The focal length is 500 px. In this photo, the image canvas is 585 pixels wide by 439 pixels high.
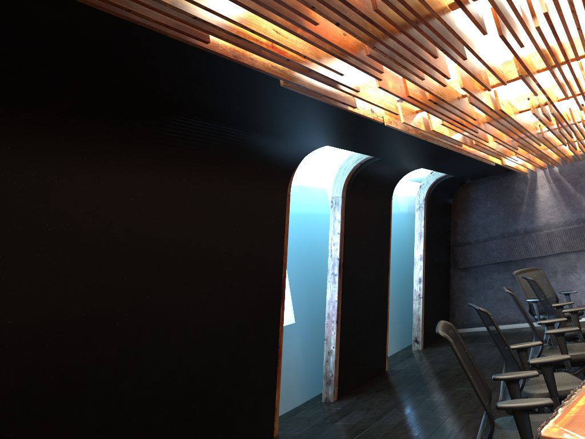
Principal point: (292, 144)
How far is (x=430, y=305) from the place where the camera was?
9.81m

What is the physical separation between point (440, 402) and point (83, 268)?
4465mm

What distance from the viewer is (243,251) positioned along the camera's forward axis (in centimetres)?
523

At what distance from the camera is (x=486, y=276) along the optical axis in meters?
10.5

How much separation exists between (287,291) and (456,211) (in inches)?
203

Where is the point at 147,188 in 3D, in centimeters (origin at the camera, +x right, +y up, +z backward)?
(-122, -37, -423)

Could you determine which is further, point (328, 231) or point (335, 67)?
point (328, 231)

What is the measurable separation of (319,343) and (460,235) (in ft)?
15.4

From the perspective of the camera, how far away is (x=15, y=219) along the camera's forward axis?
333 cm

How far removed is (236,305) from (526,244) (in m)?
7.27

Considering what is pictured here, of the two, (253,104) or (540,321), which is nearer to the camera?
(253,104)

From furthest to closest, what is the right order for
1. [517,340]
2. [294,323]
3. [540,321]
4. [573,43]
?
[517,340] → [294,323] → [540,321] → [573,43]

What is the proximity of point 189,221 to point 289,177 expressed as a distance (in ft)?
5.20

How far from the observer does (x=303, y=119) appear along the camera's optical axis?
15.1 feet

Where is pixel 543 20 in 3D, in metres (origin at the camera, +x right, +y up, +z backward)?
(2.32, 1.15, -4.63)

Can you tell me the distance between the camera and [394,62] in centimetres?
332

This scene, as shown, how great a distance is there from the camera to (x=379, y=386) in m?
7.12

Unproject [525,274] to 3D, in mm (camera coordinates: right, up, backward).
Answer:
(3626, -2015, -7784)

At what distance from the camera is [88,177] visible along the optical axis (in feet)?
12.4

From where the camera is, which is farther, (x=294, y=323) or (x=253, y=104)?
(x=294, y=323)

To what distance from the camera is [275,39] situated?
109 inches

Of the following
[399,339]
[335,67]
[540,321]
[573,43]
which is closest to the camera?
[335,67]

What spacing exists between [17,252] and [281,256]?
3030 mm
